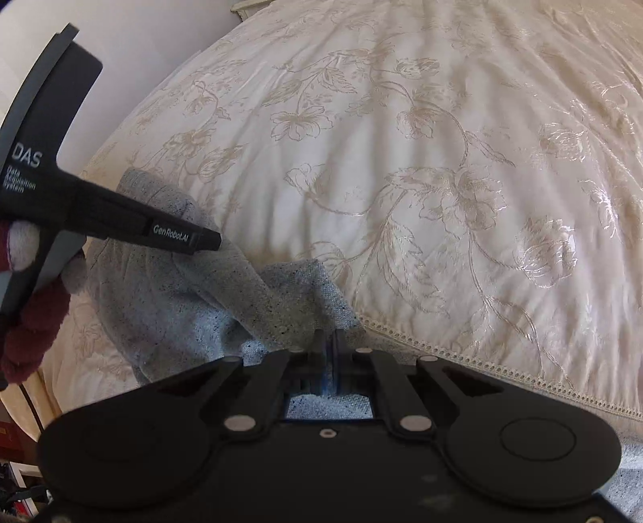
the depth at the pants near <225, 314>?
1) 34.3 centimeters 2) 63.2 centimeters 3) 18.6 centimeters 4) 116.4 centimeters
3)
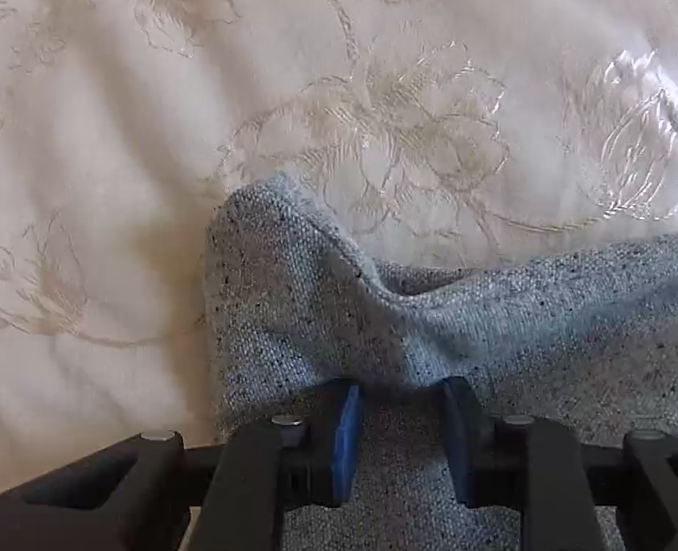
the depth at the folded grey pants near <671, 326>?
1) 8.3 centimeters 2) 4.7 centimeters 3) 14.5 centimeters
3)
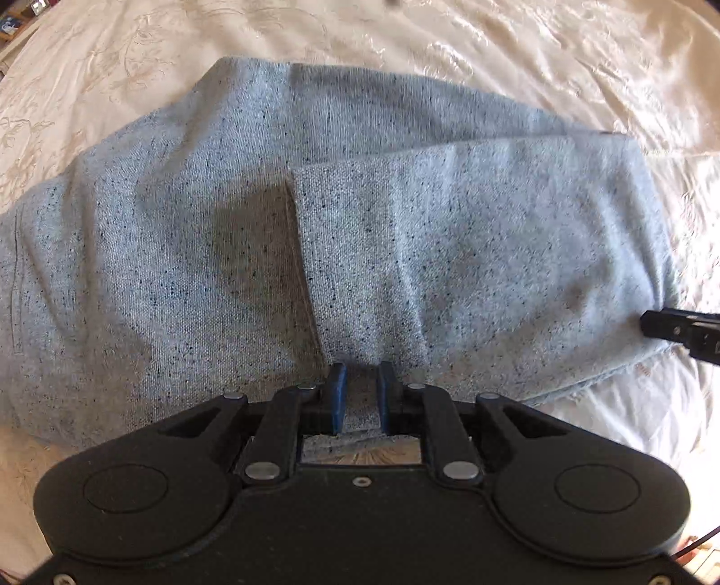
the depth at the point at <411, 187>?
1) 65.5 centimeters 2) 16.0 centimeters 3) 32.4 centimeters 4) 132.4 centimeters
2)
